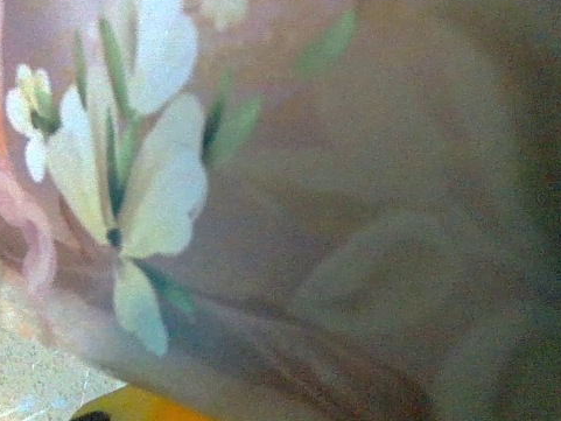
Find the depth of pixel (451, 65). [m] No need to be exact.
0.07 m.

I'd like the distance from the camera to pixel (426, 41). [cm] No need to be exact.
7 cm.

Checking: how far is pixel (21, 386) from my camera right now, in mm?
327 mm.

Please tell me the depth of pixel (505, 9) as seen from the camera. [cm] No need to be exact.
7 cm.

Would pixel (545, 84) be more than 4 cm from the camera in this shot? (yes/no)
Yes.

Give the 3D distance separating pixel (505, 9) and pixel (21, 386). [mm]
368 mm.

